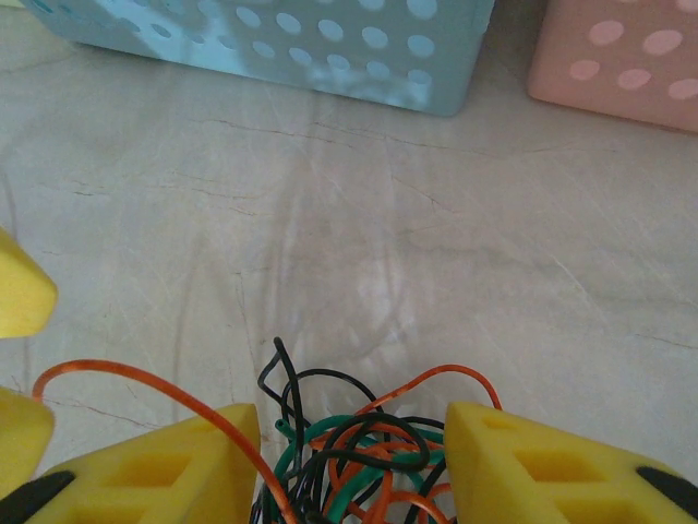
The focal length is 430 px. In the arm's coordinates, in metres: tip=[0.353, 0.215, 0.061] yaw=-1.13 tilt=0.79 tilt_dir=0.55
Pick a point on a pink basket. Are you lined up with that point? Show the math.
Pink basket: at (622, 60)
Where the gripper would land, going straight down: (362, 421)
Gap right in the image ≈ 0.082 m
Gap up in the image ≈ 0.101 m
Image right, in the arm's axes = (cos(yaw), sin(yaw)) = (cos(-1.13), sin(-1.13)) = (0.427, -0.904)
Image up, in the arm's axes = (-sin(yaw), cos(yaw)) = (0.904, 0.427)
Move = gap right * image right + gap up * image up = 0.082 * (0.427, -0.904) + 0.101 * (0.904, 0.427) = (0.126, -0.031) m
New position = tip + move = (0.353, 0.215) + (0.126, -0.031) = (0.479, 0.184) m
Distance to move = sqrt(0.126^2 + (-0.031)^2) = 0.130 m
Lined up (within 0.02 m)? 0.130 >= 0.02, so no
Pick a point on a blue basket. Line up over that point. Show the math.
Blue basket: at (274, 45)
Where the gripper would land, going straight down: (362, 421)
Gap right in the image ≈ -0.027 m
Gap up in the image ≈ 0.126 m
Image right, in the arm's axes = (cos(yaw), sin(yaw)) = (cos(-1.13), sin(-1.13)) = (0.427, -0.904)
Image up, in the arm's axes = (-sin(yaw), cos(yaw)) = (0.904, 0.427)
Move = gap right * image right + gap up * image up = -0.027 * (0.427, -0.904) + 0.126 * (0.904, 0.427) = (0.102, 0.078) m
New position = tip + move = (0.353, 0.215) + (0.102, 0.078) = (0.455, 0.293) m
Distance to move = sqrt(0.102^2 + 0.078^2) = 0.128 m
Lined up already (within 0.02 m)? 0.128 >= 0.02, so no
